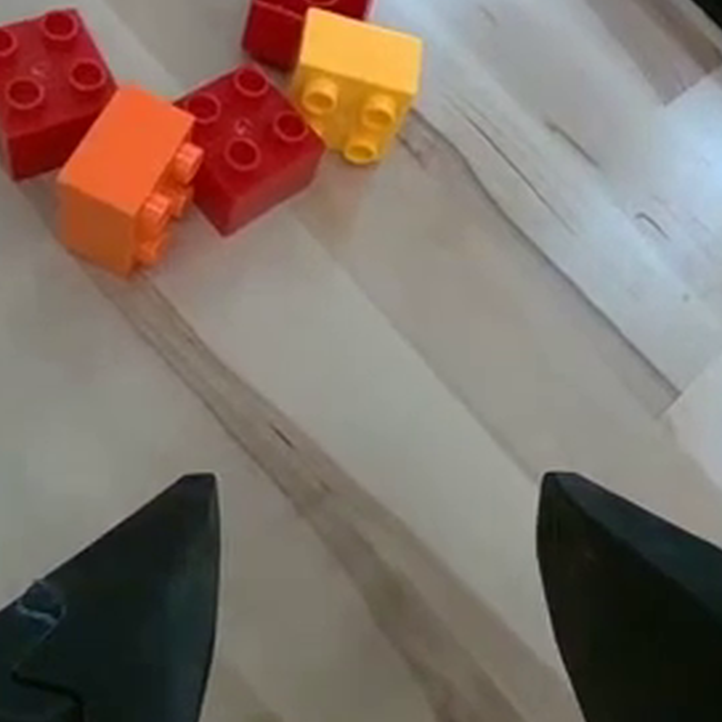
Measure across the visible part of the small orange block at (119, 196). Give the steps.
Physical size ≈ 4.3 cm
Edge pixels: (88, 259), (166, 103)
Apparent size = √((166 − 88)² + (259 − 103)²) = 174 px
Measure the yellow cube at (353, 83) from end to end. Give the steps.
Physical size ≈ 3.4 cm
Edge pixels: (334, 149), (370, 24)
Apparent size = √((370 − 334)² + (149 − 24)²) = 130 px
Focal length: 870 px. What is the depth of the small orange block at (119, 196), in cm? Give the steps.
Depth = focal length × physical size / apparent size = 870 × 4.3 / 174 = 21.5 cm
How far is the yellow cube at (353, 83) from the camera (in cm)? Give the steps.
Depth = focal length × physical size / apparent size = 870 × 3.4 / 130 = 22.8 cm
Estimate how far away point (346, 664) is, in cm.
20.0
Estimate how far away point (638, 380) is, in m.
0.248
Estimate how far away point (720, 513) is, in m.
0.239
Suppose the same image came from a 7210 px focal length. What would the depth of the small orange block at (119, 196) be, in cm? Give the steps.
Depth = focal length × physical size / apparent size = 7210 × 4.3 / 174 = 178.2 cm
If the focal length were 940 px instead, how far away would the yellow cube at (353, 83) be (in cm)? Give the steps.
Depth = focal length × physical size / apparent size = 940 × 3.4 / 130 = 24.6 cm
